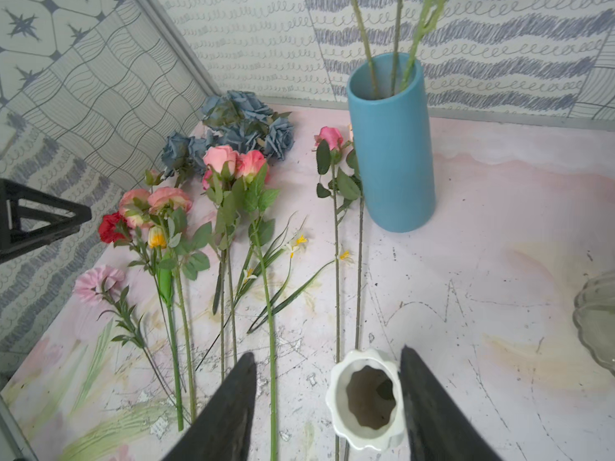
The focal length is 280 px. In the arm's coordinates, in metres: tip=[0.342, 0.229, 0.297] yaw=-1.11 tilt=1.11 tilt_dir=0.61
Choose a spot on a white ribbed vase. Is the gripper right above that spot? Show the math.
White ribbed vase: at (365, 398)
Where the gripper would land: (376, 394)
Offset right in the picture ≈ -0.008 m
Offset up in the picture ≈ -0.002 m
Picture right, in the arm's axes = (cos(yaw), sin(yaw)) = (cos(-1.11), sin(-1.11)) = (0.445, -0.896)
Picture up, in the arm's axes = (-sin(yaw), cos(yaw)) = (0.896, 0.445)
Move = offset right × picture right + offset up × picture up = -0.008 × (0.445, -0.896) + (-0.002) × (0.896, 0.445) = (-0.005, 0.006) m
Target = tip + move = (0.342, 0.229) + (-0.005, 0.006) = (0.337, 0.235) m
Length of the move = √((-0.005)² + 0.006²) = 0.008 m
Lined up (within 0.02 m)? 0.008 < 0.02, so yes
